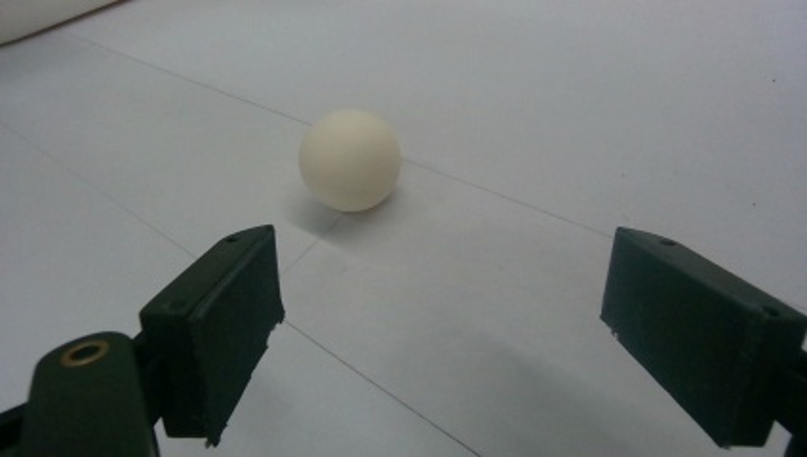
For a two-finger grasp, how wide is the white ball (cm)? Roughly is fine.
4

